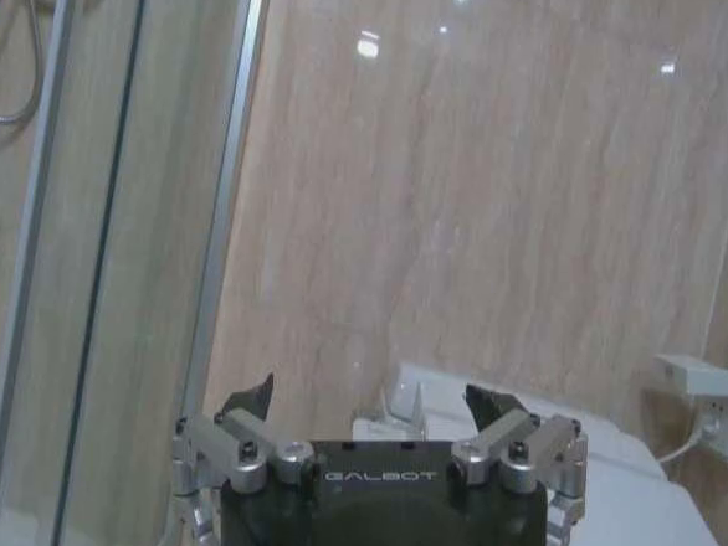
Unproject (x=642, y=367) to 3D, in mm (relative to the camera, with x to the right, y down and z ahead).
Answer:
(620, 159, 905)

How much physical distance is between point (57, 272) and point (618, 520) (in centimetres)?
70.3

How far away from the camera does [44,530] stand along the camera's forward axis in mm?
476

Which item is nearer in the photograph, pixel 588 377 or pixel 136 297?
pixel 136 297

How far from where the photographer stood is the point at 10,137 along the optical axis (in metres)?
0.82

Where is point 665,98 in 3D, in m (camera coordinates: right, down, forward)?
(0.662, -0.288, 0.890)

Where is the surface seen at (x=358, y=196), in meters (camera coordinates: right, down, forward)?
(-0.015, -0.122, 0.859)

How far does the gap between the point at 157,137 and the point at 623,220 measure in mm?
929

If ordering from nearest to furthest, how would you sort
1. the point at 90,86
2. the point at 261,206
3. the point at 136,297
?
1. the point at 90,86
2. the point at 136,297
3. the point at 261,206

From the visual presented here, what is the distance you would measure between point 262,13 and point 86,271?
1.884 ft

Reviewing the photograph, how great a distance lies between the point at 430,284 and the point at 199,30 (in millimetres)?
565

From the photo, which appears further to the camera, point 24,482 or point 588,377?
point 588,377

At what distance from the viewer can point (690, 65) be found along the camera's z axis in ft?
2.92

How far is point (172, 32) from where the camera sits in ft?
1.74

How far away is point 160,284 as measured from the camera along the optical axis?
0.67 m

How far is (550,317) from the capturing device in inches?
35.17

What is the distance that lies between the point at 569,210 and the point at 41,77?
3.768 ft

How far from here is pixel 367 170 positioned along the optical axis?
85.9 centimetres

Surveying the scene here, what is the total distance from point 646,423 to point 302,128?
903 millimetres

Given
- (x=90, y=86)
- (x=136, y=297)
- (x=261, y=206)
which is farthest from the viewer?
(x=261, y=206)

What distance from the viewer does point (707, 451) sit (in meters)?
0.85

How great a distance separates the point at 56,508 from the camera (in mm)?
487

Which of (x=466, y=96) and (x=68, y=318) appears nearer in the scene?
(x=68, y=318)
